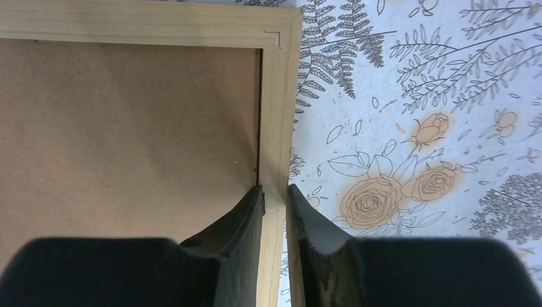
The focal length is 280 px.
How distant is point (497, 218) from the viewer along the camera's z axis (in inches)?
7.71

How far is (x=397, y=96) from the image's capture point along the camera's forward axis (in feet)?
0.464

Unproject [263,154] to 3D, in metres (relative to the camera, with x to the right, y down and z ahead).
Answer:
(-0.005, -0.001, 0.133)

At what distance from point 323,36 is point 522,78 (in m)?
0.112

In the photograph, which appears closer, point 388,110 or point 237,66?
point 237,66

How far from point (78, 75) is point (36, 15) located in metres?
0.023

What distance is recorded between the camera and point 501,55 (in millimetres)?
137

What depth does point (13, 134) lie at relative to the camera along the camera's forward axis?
0.400ft

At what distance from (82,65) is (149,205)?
73 millimetres

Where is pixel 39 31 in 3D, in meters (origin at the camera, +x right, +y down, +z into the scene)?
(-0.085, -0.046, 0.100)

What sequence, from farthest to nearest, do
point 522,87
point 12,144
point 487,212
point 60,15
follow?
point 487,212 > point 522,87 > point 12,144 > point 60,15

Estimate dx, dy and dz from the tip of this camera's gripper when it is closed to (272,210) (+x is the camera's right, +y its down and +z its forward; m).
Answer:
(0.000, 0.011, 0.001)

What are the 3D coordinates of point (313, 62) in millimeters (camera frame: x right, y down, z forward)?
(19, -44, 128)

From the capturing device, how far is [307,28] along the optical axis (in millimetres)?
121

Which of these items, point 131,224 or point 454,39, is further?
point 131,224

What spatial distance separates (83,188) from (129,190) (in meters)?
0.022

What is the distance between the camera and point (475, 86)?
0.144 metres

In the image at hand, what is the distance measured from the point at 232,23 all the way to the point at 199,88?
0.031 m

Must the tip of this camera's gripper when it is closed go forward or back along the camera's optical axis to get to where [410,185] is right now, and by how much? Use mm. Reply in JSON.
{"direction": "forward", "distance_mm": 22}

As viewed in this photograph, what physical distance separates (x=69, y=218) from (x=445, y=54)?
0.690 ft

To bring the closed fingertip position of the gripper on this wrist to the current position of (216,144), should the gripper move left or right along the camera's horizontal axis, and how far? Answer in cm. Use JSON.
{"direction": "left", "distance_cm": 2.6}

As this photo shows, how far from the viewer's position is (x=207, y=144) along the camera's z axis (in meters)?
0.133

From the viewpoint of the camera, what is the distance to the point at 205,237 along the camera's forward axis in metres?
0.077

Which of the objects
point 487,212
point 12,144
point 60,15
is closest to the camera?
point 60,15

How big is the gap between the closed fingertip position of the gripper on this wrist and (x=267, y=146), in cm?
2.9

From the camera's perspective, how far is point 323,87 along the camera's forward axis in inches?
5.30

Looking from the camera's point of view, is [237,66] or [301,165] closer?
[237,66]
